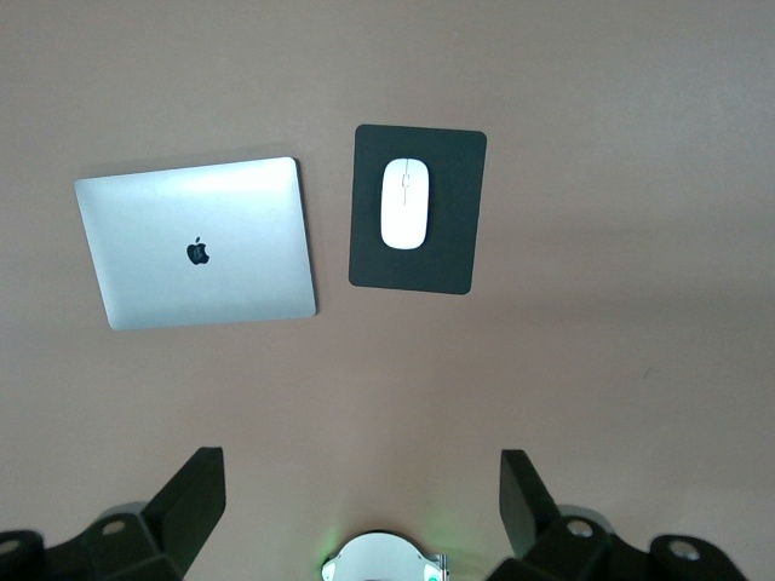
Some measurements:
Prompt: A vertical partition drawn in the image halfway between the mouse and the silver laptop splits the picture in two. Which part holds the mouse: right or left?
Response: Right

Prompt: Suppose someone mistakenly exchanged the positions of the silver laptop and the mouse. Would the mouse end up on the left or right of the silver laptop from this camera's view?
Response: Left

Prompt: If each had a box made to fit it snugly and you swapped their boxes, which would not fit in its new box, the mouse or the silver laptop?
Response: The silver laptop

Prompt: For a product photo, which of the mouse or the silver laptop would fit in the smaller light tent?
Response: The mouse

